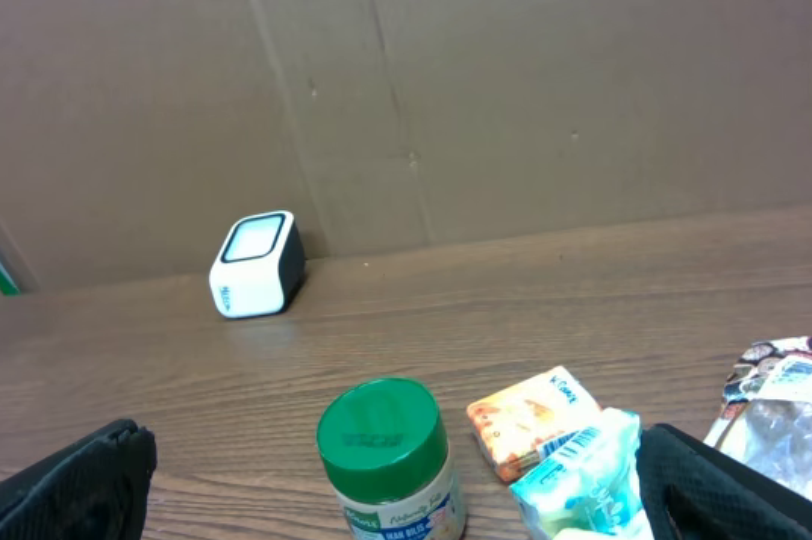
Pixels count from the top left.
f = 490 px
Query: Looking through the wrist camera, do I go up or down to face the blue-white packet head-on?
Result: Shift down, then it points at the blue-white packet.
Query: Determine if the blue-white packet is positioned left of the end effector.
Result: no
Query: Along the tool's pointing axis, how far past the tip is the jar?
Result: Roughly 10.9 cm ahead of the tips.
